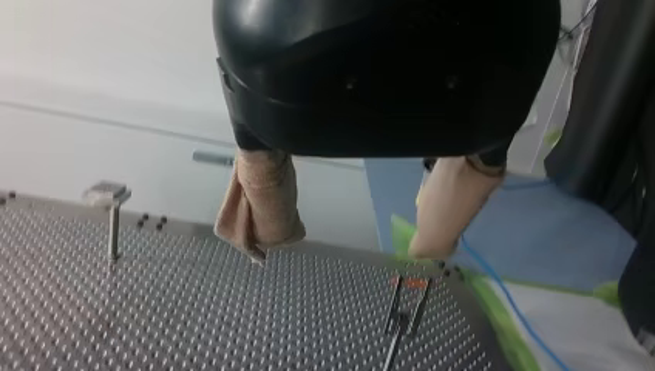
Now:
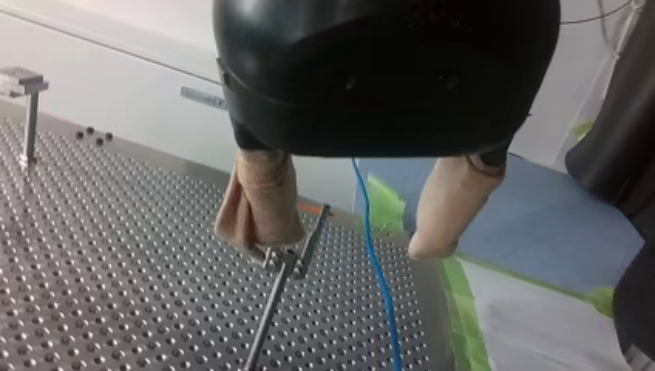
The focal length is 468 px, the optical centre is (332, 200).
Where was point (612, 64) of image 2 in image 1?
[571, 79]
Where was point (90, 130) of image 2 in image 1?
[145, 217]
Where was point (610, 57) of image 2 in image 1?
[568, 74]
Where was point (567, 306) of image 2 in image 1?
[582, 305]
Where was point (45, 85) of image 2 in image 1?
[128, 194]
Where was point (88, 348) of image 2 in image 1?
out of view
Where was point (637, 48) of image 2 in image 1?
[592, 63]
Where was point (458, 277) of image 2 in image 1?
[490, 297]
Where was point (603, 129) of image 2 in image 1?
[574, 137]
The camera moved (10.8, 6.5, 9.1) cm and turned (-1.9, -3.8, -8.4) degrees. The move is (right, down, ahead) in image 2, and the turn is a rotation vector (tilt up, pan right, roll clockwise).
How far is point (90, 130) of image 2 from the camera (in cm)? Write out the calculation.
Match in image 1: (145, 217)
Lens distortion: small
Corrected for the turn = (145, 217) rotated by (1.9, 3.8, 8.4) degrees = (181, 177)
Disparity in x = 181 - 90 = 91 px
Pixels from centre = 181 - 332 = -151 px
Depth = (focal length × move right - pixels from centre × move ahead) / disparity = (468 × 10.8 - (-151) × 9.1) / 91 = (5054.4 - (-1374.1)) / 91 = 6428.5 / 91 = 70.6 cm
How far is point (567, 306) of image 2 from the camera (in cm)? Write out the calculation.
Match in image 1: (582, 305)
Lens distortion: small
Corrected for the turn = (582, 305) rotated by (1.9, 3.8, 8.4) degrees = (603, 331)
Disparity in x = 603 - 567 = 36 px
Pixels from centre = 603 - 332 = 271 px
Depth = (focal length × move right - pixels from centre × move ahead) / disparity = (468 × 10.8 - 271 × 9.1) / 36 = (5054.4 - 2466.1) / 36 = 2588.3 / 36 = 71.9 cm
